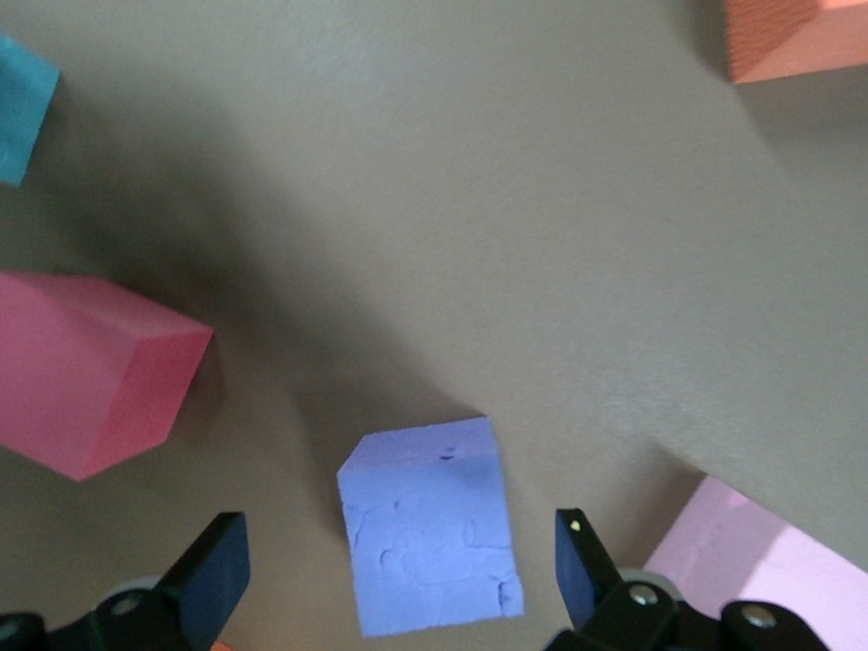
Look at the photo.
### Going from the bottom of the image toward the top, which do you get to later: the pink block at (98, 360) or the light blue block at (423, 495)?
the pink block

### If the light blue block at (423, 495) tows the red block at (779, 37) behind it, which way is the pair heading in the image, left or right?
left

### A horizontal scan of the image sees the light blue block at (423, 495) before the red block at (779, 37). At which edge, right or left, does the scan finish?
right

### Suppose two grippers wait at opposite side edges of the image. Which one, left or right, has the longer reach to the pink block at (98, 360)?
right

